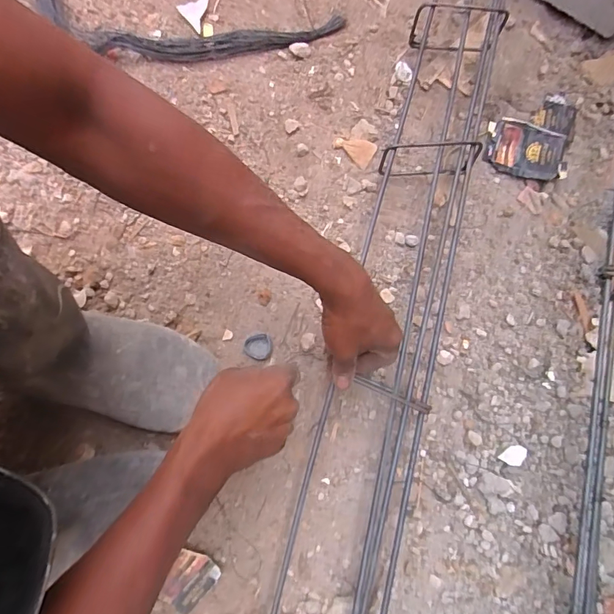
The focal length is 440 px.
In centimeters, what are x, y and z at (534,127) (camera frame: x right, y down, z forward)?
(30.8, -24.3, 59.7)

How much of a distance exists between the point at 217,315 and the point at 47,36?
0.353 m

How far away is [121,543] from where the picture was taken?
0.310m

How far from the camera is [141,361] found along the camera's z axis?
480 millimetres

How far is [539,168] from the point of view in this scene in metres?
0.588

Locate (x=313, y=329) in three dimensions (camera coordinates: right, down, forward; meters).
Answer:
(0.007, 0.028, 0.546)

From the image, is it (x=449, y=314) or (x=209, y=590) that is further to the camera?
(x=449, y=314)

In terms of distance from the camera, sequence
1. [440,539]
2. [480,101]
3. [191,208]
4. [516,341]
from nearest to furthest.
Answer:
[191,208]
[440,539]
[516,341]
[480,101]

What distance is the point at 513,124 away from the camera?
59.7cm

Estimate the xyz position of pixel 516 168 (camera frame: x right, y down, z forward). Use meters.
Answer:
(0.280, -0.186, 0.591)

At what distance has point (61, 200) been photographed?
55.8 centimetres

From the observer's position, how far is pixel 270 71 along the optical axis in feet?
2.049

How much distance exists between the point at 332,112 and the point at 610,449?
0.544 metres

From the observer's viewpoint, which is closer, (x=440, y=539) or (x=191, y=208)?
(x=191, y=208)

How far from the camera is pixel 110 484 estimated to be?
45.0cm

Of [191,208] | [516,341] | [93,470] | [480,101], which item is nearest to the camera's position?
[191,208]

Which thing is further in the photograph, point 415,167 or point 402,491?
point 415,167

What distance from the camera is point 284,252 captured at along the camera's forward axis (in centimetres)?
35.1

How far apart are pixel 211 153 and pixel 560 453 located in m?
0.507

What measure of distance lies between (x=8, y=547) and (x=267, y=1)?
2.424ft

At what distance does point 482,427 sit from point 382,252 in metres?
0.245

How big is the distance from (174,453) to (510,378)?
0.400m

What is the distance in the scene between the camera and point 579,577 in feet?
1.585
